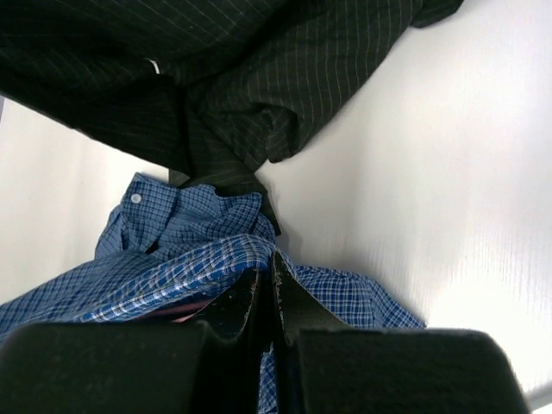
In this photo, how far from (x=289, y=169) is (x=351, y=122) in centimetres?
9.5

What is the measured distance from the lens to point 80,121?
0.314 meters

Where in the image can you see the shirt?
(172, 259)

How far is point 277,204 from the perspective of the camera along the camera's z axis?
43.0 centimetres

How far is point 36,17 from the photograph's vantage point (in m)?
0.248

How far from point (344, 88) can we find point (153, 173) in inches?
11.96

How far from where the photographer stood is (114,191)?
1.771ft

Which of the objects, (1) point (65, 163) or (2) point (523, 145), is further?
(1) point (65, 163)

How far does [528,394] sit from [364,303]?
0.570ft

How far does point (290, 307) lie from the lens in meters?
0.086

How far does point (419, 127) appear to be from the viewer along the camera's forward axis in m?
0.375

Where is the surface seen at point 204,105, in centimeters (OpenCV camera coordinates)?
(-9.9, -14.5, 46.9)

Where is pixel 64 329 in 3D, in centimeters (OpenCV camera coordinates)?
(-2.1, 1.2, 3.4)

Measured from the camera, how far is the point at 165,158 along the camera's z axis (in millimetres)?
397

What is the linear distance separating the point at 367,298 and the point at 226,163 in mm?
247

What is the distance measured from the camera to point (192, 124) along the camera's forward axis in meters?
0.467

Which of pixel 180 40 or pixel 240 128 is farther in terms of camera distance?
pixel 240 128

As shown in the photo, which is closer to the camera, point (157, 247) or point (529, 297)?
point (529, 297)
